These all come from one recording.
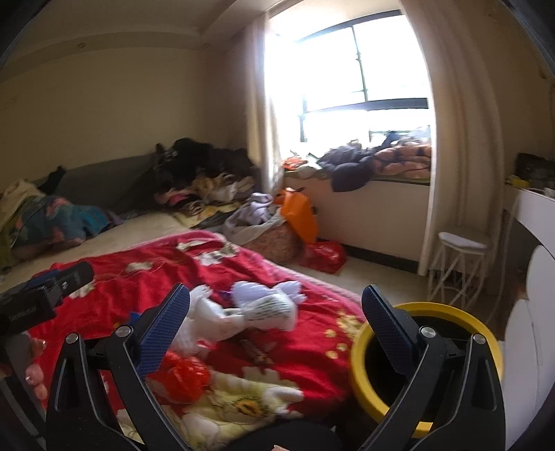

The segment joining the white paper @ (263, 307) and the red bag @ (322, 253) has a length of 1.34 m.
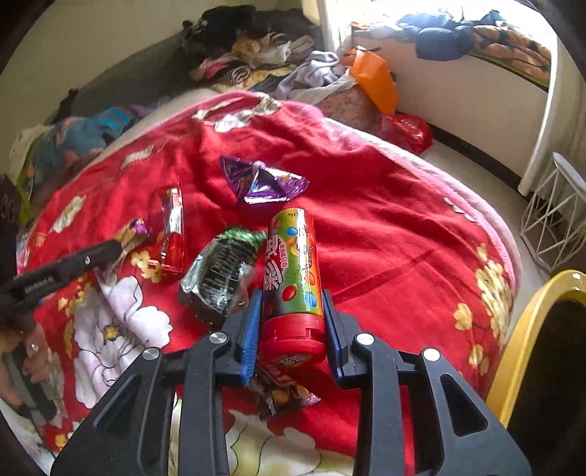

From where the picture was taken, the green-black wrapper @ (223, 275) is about 0.15 m away.
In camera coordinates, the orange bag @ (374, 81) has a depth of 1.00 m.
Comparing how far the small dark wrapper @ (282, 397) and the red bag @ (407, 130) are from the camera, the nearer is the small dark wrapper.
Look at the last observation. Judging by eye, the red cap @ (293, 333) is 0.09 m from the camera.
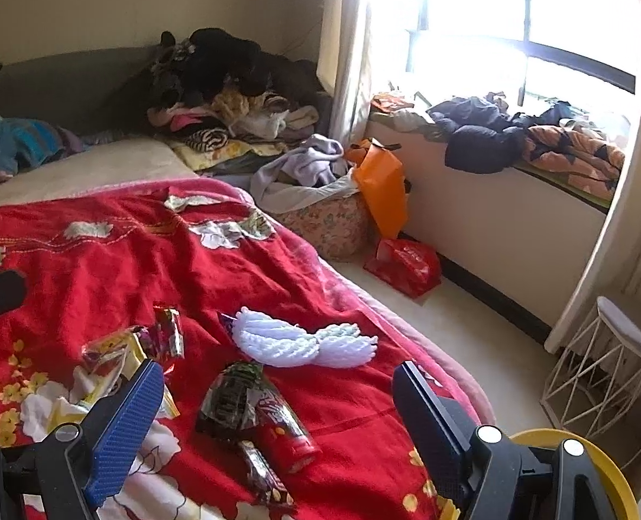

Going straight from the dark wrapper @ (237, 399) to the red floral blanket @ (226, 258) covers 0.26 m.
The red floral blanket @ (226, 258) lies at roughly 0.46 m from the camera.
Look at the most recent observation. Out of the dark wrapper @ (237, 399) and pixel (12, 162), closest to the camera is the dark wrapper @ (237, 399).
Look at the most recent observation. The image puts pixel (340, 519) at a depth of 0.19 m.
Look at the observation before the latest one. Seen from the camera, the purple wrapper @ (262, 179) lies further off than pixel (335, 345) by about 0.11 m.
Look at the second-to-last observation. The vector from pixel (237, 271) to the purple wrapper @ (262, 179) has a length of 0.08 m.
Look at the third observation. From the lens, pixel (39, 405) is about 0.19 m away.
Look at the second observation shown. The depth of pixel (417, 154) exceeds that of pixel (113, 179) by 0.72 m.
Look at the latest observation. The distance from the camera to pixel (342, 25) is 1.57 m.
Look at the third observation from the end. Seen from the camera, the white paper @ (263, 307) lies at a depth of 0.30 m.
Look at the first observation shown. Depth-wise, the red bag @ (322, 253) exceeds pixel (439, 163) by 0.71 m.
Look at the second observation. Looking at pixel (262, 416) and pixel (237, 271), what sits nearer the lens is pixel (262, 416).
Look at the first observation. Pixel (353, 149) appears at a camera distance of 1.57 m.
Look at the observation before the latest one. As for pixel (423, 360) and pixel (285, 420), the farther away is pixel (285, 420).
